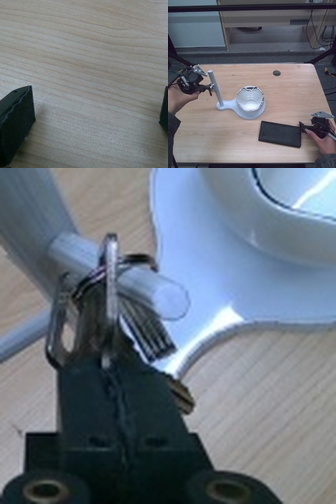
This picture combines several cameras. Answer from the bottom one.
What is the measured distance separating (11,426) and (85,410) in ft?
0.798

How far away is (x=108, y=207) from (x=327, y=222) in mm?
148

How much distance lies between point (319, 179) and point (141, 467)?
0.288 meters

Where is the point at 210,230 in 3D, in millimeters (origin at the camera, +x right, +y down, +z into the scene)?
(21, -60, 330)

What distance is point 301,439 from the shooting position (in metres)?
0.309

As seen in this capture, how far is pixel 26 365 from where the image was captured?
0.323 m

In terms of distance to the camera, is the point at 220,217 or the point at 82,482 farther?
the point at 220,217

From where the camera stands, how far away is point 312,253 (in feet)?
0.889

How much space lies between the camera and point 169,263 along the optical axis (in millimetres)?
326

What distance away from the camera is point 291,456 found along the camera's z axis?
307mm

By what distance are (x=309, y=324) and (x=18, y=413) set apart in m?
0.168

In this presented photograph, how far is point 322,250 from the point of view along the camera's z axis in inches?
10.53

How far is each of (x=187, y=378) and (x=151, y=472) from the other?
24.2 cm

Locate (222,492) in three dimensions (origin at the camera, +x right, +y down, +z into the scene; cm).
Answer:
(0.7, 2.1, 7.7)

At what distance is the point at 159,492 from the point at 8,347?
0.346ft

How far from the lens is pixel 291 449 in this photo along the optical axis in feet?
1.011

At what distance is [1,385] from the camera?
319 mm

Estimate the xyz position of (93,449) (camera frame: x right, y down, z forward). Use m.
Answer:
(-0.011, 0.016, 0.077)

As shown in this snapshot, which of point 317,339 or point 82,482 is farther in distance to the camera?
point 317,339

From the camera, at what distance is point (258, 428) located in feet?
1.020
